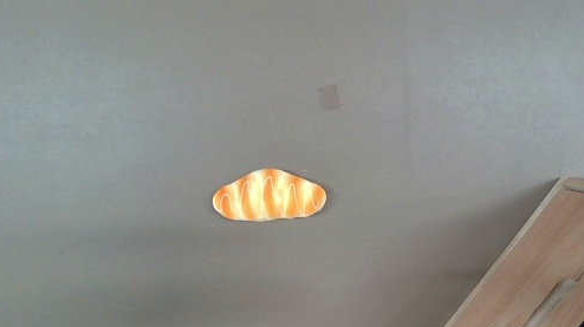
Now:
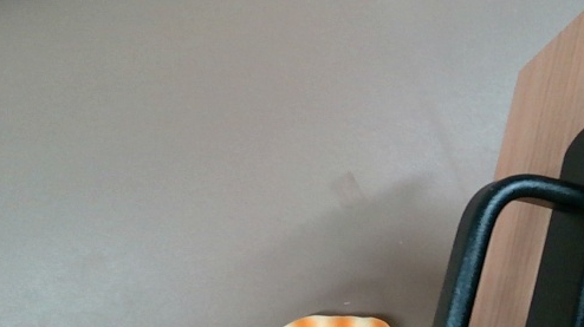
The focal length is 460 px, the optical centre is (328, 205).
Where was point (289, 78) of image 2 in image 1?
[316, 2]
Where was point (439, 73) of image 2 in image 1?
[421, 36]
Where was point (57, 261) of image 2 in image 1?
[122, 77]
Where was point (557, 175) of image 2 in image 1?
moved
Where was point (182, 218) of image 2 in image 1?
[213, 77]
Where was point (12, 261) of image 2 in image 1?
[92, 67]
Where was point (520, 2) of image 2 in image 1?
[499, 3]
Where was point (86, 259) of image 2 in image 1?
[142, 83]
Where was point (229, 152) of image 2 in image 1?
[259, 42]
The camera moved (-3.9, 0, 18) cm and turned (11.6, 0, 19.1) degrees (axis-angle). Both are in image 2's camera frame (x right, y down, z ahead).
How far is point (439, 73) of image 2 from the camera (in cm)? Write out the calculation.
Match in image 1: (421, 36)
Lens distortion: small
Without the rotation = (421, 36) rotated by (-11.6, 0, -19.1) degrees = (374, 115)
Parallax in x = 374 - 439 = -65 px
Pixels from centre = 374 - 328 = 46 px
Depth = (focal length * move right - pixels from centre * move ahead) / parallax = (460 * (-3.9) - 46 * 18) / (-65) = (-1794 - 828) / (-65) = -2622 / (-65) = 40.3 cm
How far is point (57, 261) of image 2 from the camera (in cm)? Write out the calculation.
Match in image 1: (122, 77)
Lens distortion: small
Without the rotation = (122, 77) rotated by (-11.6, 0, -19.1) degrees = (111, 244)
Parallax in x = 111 - 57 = 54 px
Pixels from centre = 111 - 328 = -217 px
Depth = (focal length * move right - pixels from centre * move ahead) / parallax = (460 * (-3.9) - (-217) * 18) / 54 = (-1794 - (-3906)) / 54 = 2112 / 54 = 39.1 cm
